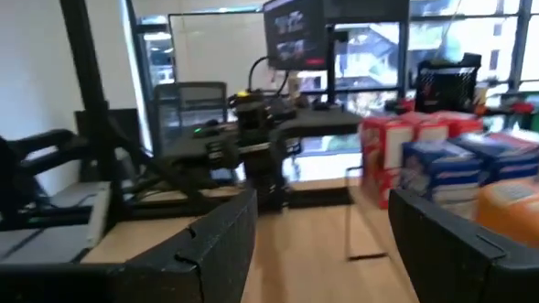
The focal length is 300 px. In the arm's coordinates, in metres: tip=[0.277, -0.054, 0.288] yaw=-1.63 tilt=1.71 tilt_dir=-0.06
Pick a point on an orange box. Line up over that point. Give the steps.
Orange box: at (527, 212)
Spot straight below the gripper: below the picture
Gap right in the picture ≈ 0.145 m
Gap up in the picture ≈ 0.085 m
Picture right, in the arm's axes = (cos(yaw), sin(yaw)) = (cos(-1.63), sin(-1.63)) = (-0.059, -0.998)
Picture up, in the arm's axes = (-sin(yaw), cos(yaw)) = (0.998, -0.059)
Move = gap right * picture right + gap up * picture up = 0.145 * (-0.059, -0.998) + 0.085 * (0.998, -0.059) = (0.076, -0.150) m
Goal = tip + move = (0.277, -0.054) + (0.076, -0.150) = (0.353, -0.204) m
Distance to move = sqrt(0.076^2 + (-0.150)^2) = 0.168 m
Already lined up (within 0.02 m)? 0.168 >= 0.02, so no
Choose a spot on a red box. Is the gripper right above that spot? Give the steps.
Red box: at (462, 122)
Spot straight below the gripper: below the picture
Gap right in the picture ≈ 0.215 m
Gap up in the picture ≈ 0.305 m
Picture right, in the arm's axes = (cos(yaw), sin(yaw)) = (cos(-1.63), sin(-1.63)) = (-0.059, -0.998)
Picture up, in the arm's axes = (-sin(yaw), cos(yaw)) = (0.998, -0.059)
Move = gap right * picture right + gap up * picture up = 0.215 * (-0.059, -0.998) + 0.305 * (0.998, -0.059) = (0.292, -0.233) m
Goal = tip + move = (0.277, -0.054) + (0.292, -0.233) = (0.569, -0.287) m
Distance to move = sqrt(0.292^2 + (-0.233)^2) = 0.374 m
Lined up (within 0.02 m)? 0.374 >= 0.02, so no
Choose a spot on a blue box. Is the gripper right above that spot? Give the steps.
Blue box: at (440, 170)
Spot straight below the gripper: below the picture
Gap right in the picture ≈ 0.109 m
Gap up in the picture ≈ 0.139 m
Picture right, in the arm's axes = (cos(yaw), sin(yaw)) = (cos(-1.63), sin(-1.63)) = (-0.059, -0.998)
Picture up, in the arm's axes = (-sin(yaw), cos(yaw)) = (0.998, -0.059)
Move = gap right * picture right + gap up * picture up = 0.109 * (-0.059, -0.998) + 0.139 * (0.998, -0.059) = (0.132, -0.117) m
Goal = tip + move = (0.277, -0.054) + (0.132, -0.117) = (0.409, -0.171) m
Distance to move = sqrt(0.132^2 + (-0.117)^2) = 0.176 m
Lined up (within 0.02 m)? 0.176 >= 0.02, so no
